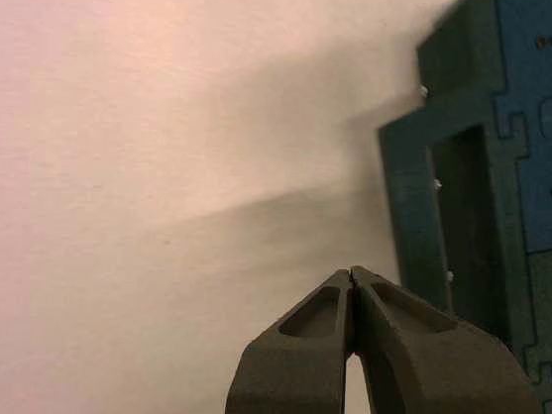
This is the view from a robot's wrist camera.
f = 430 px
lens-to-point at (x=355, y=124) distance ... 219 mm
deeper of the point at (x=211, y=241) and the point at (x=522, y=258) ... The point at (x=211, y=241)
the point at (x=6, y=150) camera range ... 239 mm
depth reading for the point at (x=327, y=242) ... 227 mm
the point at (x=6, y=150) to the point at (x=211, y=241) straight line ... 117 mm
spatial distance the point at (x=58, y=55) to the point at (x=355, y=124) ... 156 mm
